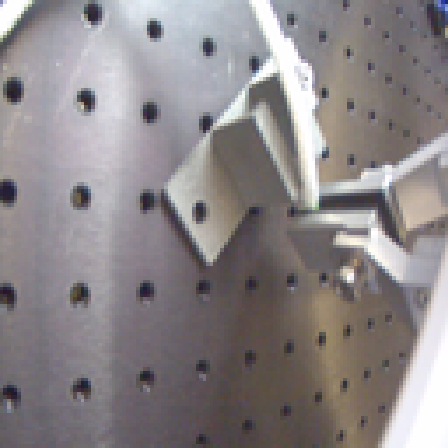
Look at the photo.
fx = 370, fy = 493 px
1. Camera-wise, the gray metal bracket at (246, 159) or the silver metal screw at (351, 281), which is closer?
The silver metal screw.
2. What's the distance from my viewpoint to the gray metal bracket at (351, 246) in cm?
10.6 centimetres.
